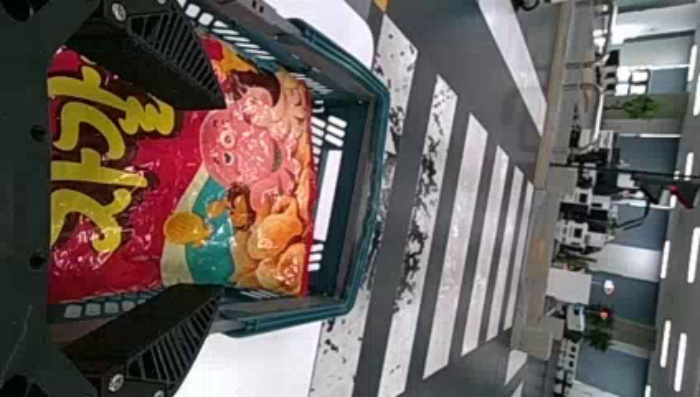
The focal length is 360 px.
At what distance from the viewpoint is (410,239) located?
2413mm

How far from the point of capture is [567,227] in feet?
25.599

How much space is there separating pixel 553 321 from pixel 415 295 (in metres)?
5.760

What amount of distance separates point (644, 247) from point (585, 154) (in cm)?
682.0

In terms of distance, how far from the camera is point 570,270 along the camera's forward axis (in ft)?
24.376

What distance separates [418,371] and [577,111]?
318.05 inches

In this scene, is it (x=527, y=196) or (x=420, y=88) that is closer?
(x=420, y=88)

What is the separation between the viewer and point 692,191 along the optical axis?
4697 millimetres

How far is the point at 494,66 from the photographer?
341.5 cm

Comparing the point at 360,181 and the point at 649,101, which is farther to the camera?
the point at 649,101

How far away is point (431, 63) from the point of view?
7.786 feet

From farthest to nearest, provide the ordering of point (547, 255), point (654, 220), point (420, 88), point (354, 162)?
point (654, 220) → point (547, 255) → point (420, 88) → point (354, 162)

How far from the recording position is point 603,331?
11.519 m

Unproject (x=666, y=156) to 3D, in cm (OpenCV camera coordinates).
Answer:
(997.4, -127.8, 1119.3)

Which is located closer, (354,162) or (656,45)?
(354,162)

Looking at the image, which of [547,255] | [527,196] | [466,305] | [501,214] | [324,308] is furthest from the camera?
[547,255]

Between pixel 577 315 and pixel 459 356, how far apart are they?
32.641ft

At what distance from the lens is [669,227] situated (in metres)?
10.929

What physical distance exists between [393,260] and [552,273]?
658.1 centimetres

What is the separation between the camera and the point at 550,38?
17.688ft

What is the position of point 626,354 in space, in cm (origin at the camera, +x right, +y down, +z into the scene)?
(876.7, 501.4, 1125.0)

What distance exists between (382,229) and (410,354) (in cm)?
113.9

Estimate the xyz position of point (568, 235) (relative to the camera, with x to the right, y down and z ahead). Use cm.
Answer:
(482.0, 85.8, 784.2)
